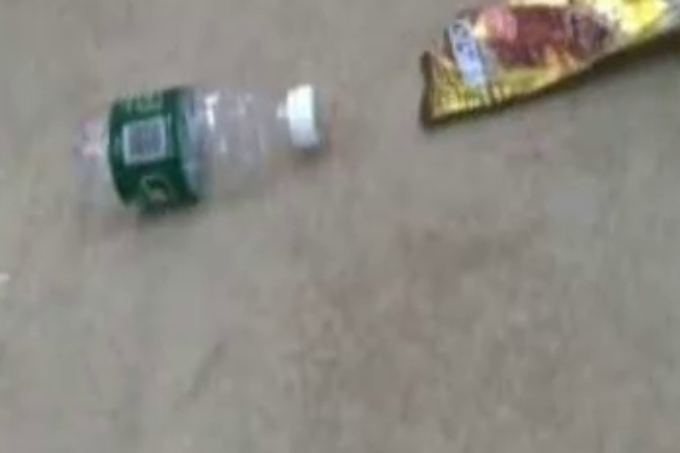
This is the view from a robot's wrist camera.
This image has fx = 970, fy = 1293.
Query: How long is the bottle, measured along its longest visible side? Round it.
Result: 0.18 metres
